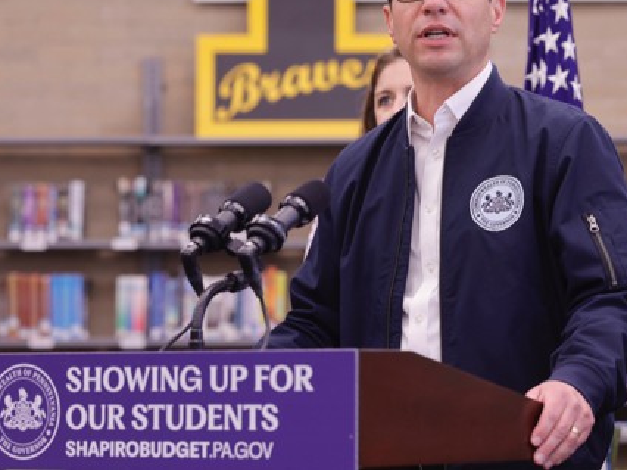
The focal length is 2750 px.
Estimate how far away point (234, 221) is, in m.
3.459
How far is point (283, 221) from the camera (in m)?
3.495
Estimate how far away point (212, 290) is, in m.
3.421
